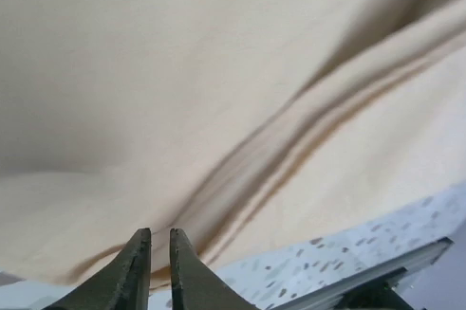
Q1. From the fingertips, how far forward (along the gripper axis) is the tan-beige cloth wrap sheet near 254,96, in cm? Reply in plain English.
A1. Along where the gripper points, the separation between its tips and the tan-beige cloth wrap sheet near 254,96 is 8.2 centimeters.

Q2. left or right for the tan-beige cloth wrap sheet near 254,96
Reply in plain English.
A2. Relative to the gripper, the tan-beige cloth wrap sheet near 254,96 is on the right.

